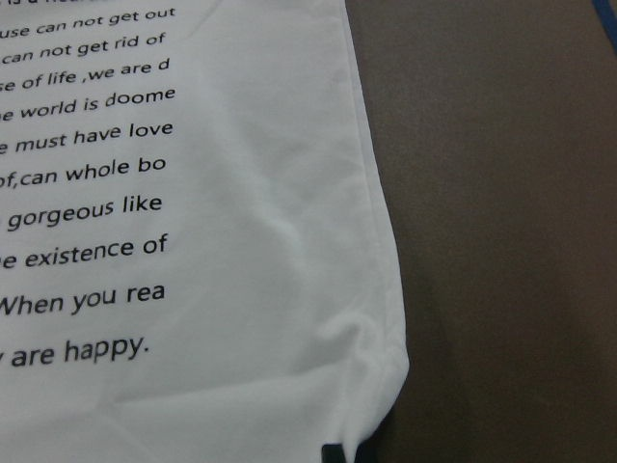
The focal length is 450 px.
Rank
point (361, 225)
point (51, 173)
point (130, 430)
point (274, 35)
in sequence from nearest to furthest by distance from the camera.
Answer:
point (130, 430), point (361, 225), point (51, 173), point (274, 35)

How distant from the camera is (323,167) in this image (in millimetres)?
220

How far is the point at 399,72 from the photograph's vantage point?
0.25 metres

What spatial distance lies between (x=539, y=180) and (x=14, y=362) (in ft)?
0.81

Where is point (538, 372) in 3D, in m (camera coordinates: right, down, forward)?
(0.090, 0.056, 0.176)

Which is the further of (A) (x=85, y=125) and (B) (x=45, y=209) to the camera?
(A) (x=85, y=125)

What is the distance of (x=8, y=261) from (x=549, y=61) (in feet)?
0.97

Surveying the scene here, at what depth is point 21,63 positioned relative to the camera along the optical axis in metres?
0.26

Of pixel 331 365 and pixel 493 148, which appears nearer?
pixel 331 365

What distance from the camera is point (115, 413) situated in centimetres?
17.5

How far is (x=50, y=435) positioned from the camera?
0.17 m

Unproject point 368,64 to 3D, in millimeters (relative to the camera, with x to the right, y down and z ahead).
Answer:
(33, -93, 250)

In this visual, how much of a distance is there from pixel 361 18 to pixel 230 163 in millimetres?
124

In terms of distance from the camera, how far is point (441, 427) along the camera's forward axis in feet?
0.55

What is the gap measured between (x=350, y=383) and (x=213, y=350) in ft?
0.19

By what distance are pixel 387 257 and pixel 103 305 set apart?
0.13 meters

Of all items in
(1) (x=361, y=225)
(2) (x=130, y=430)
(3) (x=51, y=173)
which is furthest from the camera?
(3) (x=51, y=173)

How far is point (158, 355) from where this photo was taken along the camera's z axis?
7.24 inches

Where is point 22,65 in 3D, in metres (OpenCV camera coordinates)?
(-0.169, -0.097, 0.261)

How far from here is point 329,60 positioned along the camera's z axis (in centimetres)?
25.0

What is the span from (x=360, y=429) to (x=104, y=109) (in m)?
0.21

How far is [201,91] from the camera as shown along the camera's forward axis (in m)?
0.24
